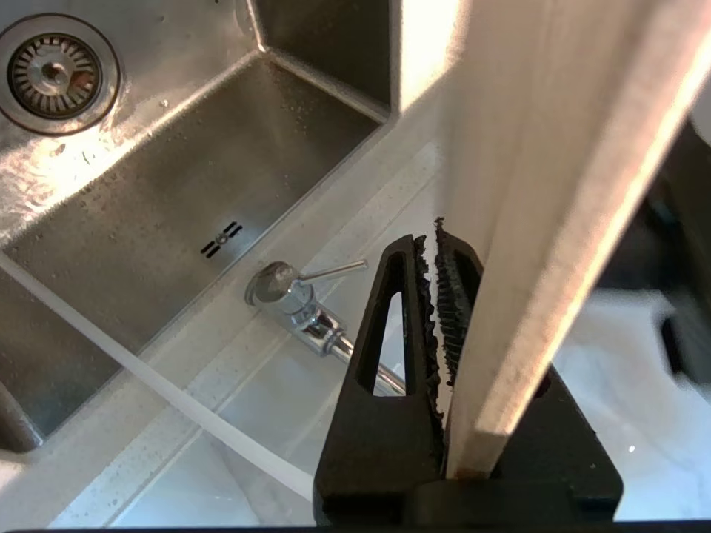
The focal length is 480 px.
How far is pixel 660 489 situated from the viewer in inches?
18.90

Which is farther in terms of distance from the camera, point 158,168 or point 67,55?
point 158,168

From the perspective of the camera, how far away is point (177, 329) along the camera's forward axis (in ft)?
1.59

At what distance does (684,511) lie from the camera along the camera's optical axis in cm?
47.0

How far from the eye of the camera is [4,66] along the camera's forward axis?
1.437ft

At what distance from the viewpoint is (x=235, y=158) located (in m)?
0.57

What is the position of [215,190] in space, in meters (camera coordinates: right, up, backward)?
(-0.161, 0.087, -0.555)

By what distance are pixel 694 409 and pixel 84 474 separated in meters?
0.66

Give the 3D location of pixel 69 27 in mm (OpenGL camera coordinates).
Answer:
(-268, 224, -459)

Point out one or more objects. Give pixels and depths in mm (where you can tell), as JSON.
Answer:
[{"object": "thin stream", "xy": [113, 355], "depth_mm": 328}, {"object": "board", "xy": [564, 223]}, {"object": "sink", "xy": [157, 215], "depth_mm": 539}]

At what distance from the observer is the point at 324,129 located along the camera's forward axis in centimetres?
59.4

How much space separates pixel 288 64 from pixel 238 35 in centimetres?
6.9

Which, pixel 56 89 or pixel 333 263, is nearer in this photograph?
pixel 56 89

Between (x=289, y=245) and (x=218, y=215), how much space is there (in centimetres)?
8.4

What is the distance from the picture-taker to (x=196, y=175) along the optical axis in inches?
22.16

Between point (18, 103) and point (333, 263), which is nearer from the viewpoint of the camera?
point (18, 103)

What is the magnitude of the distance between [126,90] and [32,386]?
31.9cm

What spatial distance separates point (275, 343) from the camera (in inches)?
22.50
